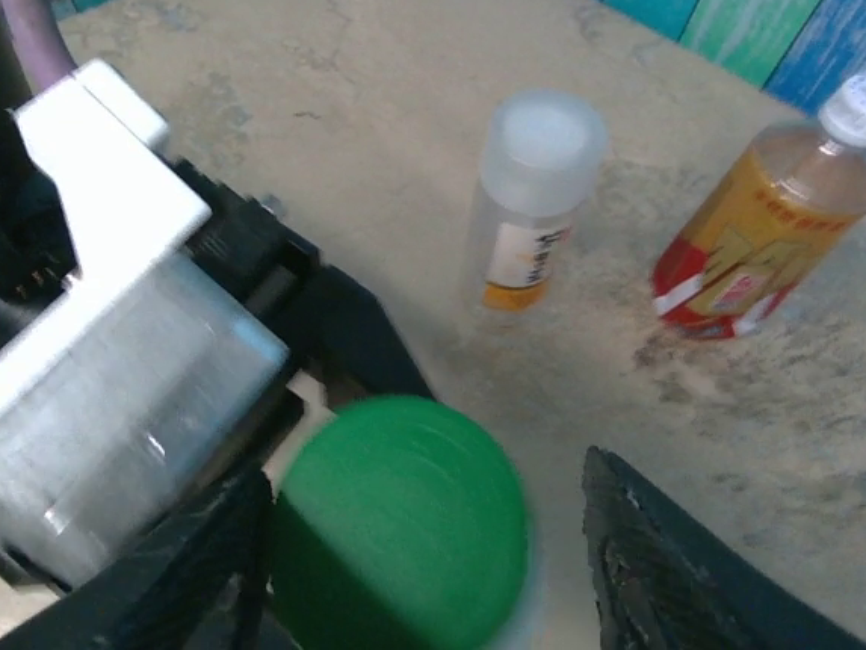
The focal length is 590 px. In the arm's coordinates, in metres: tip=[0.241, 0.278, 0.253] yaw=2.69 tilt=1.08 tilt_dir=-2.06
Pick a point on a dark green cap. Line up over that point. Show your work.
Dark green cap: pixel (404, 529)
Where the gripper would land: (428, 485)
Error right in the image: about -0.003 m
Error up in the image: about -0.009 m
Image right, in the arm's axes = (cos(yaw), sin(yaw)) = (cos(2.69), sin(2.69)) = (-0.900, 0.436)
Image up, in the arm's axes = (-sin(yaw), cos(yaw)) = (-0.436, -0.900)
Move = error right * image right + error up * image up = -0.003 * (-0.900, 0.436) + (-0.009) * (-0.436, -0.900) = (0.007, 0.007) m
Target = tip + move = (0.241, 0.278) + (0.007, 0.007) = (0.248, 0.285) m
Distance to move = sqrt(0.007^2 + 0.007^2) = 0.010 m
Lined up before moving (within 0.02 m)? 0.010 < 0.02, so yes
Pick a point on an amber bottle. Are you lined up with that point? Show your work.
Amber bottle: pixel (759, 229)
Where the gripper would land: (428, 485)
Error right in the image: about 0.181 m
Error up in the image: about 0.170 m
Image right, in the arm's axes = (cos(yaw), sin(yaw)) = (cos(2.69), sin(2.69)) = (-0.900, 0.436)
Image up, in the arm's axes = (-sin(yaw), cos(yaw)) = (-0.436, -0.900)
Move = error right * image right + error up * image up = 0.181 * (-0.900, 0.436) + 0.170 * (-0.436, -0.900) = (-0.237, -0.074) m
Target = tip + move = (0.241, 0.278) + (-0.237, -0.074) = (0.004, 0.204) m
Distance to move = sqrt((-0.237)^2 + (-0.074)^2) = 0.248 m
Lined up (within 0.02 m)? 0.248 >= 0.02, so no
